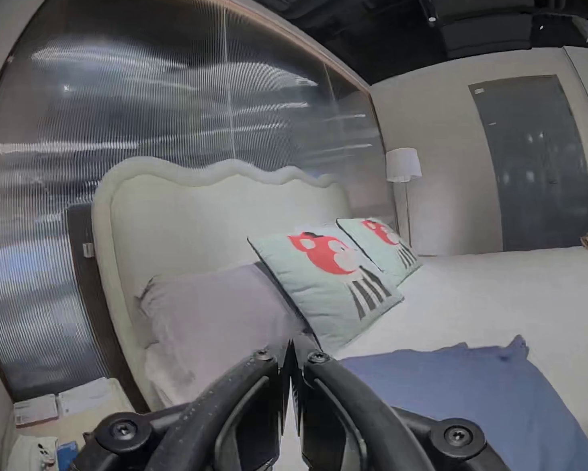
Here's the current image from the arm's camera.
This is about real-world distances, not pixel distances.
Prompt: So how far is pixel (490, 168) from pixel (357, 167)?
Response: 1.744 m

Prompt: What's the camera depth reading for pixel (416, 297)?
Response: 0.730 m

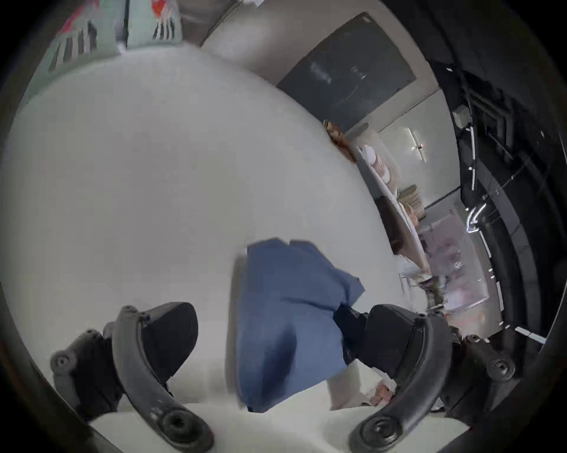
Prompt: So how far is pixel (145, 152) from pixel (278, 181)?
Response: 0.235 m

Prompt: What's the camera depth reading for pixel (278, 181)?
Response: 0.319 m

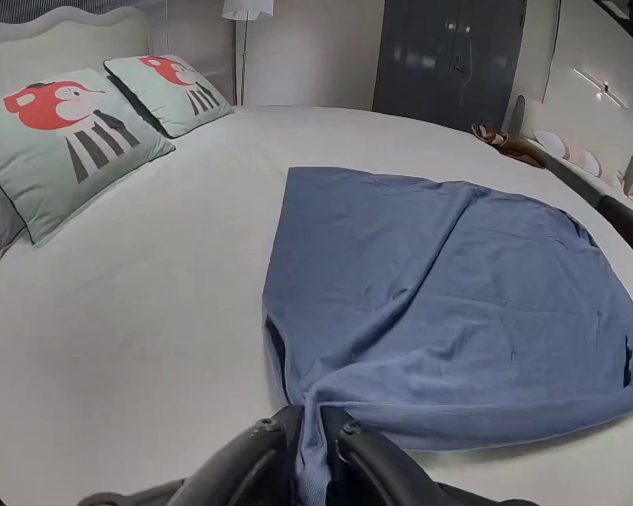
Prompt: So how far is pixel (84, 348) from pixel (411, 237)?
Response: 0.368 m

Prompt: What's the camera depth reading for pixel (345, 207)?
Response: 0.370 m

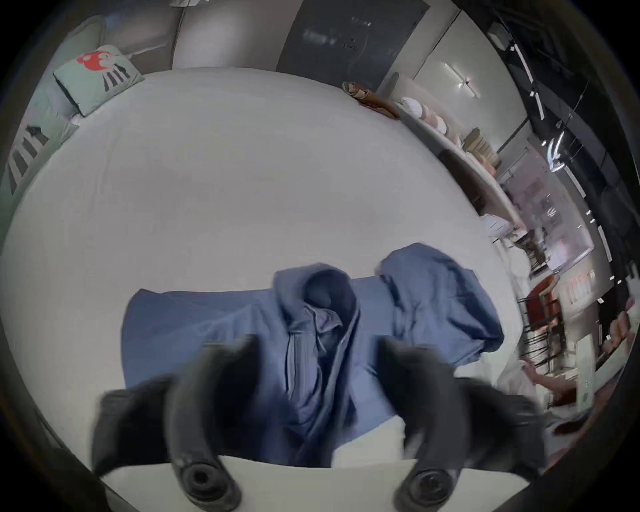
Prompt: So how far is pixel (428, 116) from pixel (319, 153)?
Response: 2.851 m

Prompt: What's the camera depth reading for pixel (354, 233)?
Response: 0.234 m

